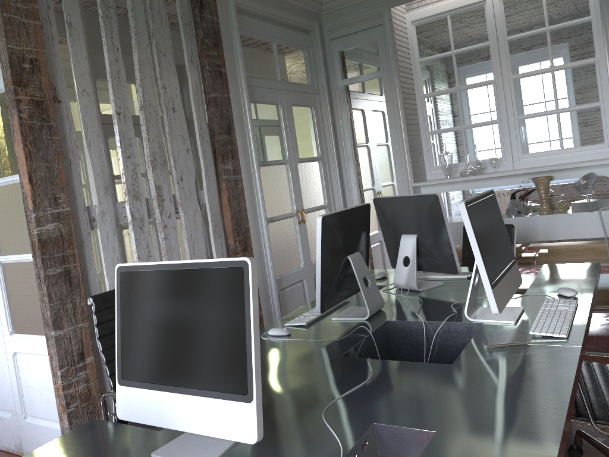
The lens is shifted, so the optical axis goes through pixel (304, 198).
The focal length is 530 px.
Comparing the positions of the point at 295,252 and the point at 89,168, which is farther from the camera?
the point at 89,168

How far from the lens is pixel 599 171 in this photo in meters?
3.84

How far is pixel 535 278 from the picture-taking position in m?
2.57

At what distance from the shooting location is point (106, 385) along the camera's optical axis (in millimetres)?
2537

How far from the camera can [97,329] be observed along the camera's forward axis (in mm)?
2140

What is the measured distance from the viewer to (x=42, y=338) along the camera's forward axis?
2.85 meters

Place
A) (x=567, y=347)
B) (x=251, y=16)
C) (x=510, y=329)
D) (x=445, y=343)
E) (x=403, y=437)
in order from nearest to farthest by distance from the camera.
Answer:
1. (x=403, y=437)
2. (x=567, y=347)
3. (x=510, y=329)
4. (x=445, y=343)
5. (x=251, y=16)

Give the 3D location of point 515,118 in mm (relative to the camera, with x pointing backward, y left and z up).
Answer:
(-4230, -1694, 645)

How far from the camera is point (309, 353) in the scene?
1.96 meters

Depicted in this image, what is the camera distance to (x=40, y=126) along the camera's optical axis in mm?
2344

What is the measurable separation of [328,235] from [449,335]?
63 centimetres

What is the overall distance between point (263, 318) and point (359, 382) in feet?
6.54

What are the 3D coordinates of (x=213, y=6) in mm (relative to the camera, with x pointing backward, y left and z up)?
(-3432, 595, 1256)

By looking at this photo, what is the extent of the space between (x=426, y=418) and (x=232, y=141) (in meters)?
2.45

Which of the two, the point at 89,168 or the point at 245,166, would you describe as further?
the point at 89,168

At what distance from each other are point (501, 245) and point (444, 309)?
1.24ft

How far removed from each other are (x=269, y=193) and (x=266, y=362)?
2035 mm

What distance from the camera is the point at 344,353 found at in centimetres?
190

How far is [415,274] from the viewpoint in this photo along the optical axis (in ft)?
8.68

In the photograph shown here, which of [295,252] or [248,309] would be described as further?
[295,252]

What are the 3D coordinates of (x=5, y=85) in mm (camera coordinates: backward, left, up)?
(-2282, 1295, 492)

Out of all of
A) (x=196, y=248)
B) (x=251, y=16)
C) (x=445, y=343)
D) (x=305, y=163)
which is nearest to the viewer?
(x=445, y=343)

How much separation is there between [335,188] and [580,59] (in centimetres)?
214
